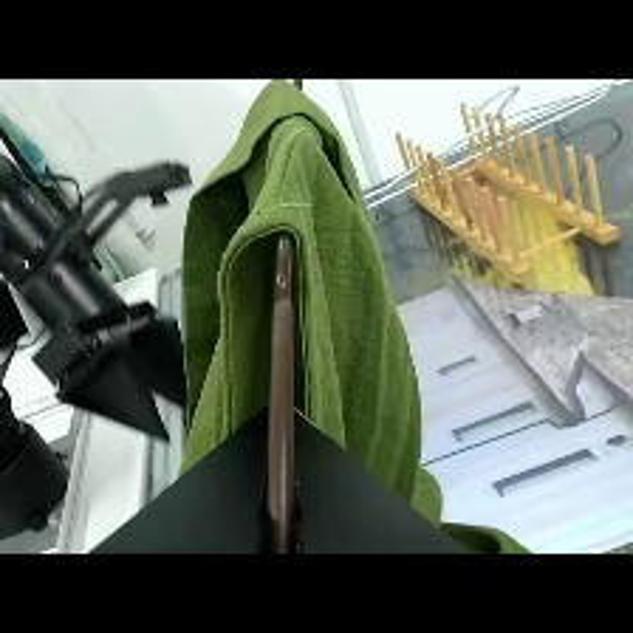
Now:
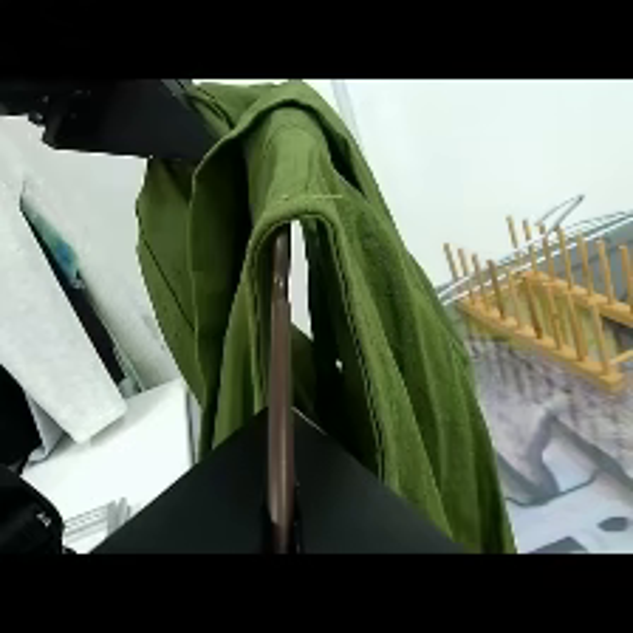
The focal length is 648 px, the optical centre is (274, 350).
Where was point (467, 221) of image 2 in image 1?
[422, 108]
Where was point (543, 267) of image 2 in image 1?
[491, 156]
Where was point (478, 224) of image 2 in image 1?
[433, 111]
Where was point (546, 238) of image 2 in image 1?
[493, 127]
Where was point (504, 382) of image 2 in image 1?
[429, 274]
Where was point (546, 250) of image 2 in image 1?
[493, 140]
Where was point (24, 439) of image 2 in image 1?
[14, 329]
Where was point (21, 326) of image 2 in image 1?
out of view
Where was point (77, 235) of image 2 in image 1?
[43, 134]
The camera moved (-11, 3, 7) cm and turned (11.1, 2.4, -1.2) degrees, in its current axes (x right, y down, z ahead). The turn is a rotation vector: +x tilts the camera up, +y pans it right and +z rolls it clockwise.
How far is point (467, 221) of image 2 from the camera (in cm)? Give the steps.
Same point in image 1: (422, 108)
Lens distortion: small
With the camera's turn undone = (422, 108) rotated by (-11.1, -2.4, 1.2) degrees = (390, 247)
Shift in x = 390 - 467 = -77 px
Pixels from centre = 390 - 274 = 116 px
Depth = (focal length * move right - pixels from centre * move ahead) / shift = (648 * (-11) - 116 * 7) / (-77) = (-7128 - 812) / (-77) = -7940 / (-77) = 103.1 cm
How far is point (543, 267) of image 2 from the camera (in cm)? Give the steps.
Same point in image 1: (491, 156)
Lens distortion: small
With the camera's turn undone = (491, 156) rotated by (-11.1, -2.4, 1.2) degrees = (456, 292)
Shift in x = 456 - 543 = -87 px
Pixels from centre = 456 - 274 = 182 px
Depth = (focal length * move right - pixels from centre * move ahead) / shift = (648 * (-11) - 182 * 7) / (-87) = (-7128 - 1274) / (-87) = -8402 / (-87) = 96.6 cm
